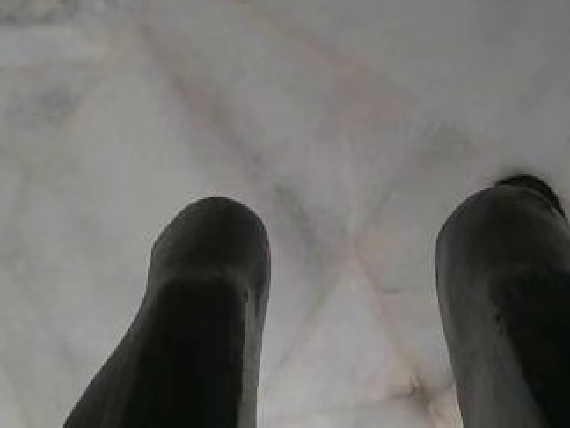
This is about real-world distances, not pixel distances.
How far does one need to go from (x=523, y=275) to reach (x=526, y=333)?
1.1 cm

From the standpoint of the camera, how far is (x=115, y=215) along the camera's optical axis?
2.201 feet

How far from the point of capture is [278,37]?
2.040 ft

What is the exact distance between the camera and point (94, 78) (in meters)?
0.661

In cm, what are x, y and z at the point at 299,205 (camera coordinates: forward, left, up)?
(63.3, -1.3, 0.8)

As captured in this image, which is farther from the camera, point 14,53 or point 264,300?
point 14,53

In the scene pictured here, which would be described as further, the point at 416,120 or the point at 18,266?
the point at 18,266

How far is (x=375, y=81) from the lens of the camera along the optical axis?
609 millimetres

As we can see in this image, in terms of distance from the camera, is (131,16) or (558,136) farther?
(131,16)

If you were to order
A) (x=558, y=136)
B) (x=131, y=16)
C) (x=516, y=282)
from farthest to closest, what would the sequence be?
(x=131, y=16) → (x=558, y=136) → (x=516, y=282)

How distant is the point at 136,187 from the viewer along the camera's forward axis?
663 millimetres

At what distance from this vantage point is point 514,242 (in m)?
0.086

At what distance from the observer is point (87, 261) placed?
68.2 centimetres

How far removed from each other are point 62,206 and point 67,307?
9.6cm

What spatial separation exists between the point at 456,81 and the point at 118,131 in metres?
0.305

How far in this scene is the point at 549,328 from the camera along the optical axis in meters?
0.068

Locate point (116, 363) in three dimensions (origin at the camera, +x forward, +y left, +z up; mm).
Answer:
(69, 16, -14)

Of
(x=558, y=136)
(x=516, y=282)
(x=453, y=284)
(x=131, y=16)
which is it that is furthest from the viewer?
(x=131, y=16)

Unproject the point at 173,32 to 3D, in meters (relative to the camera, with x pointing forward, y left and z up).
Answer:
(0.641, 0.100, 0.162)

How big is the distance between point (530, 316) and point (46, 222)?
26.21 inches

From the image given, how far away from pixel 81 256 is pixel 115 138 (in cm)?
11.7

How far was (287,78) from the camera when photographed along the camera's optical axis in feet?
2.047

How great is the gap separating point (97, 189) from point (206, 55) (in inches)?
6.36
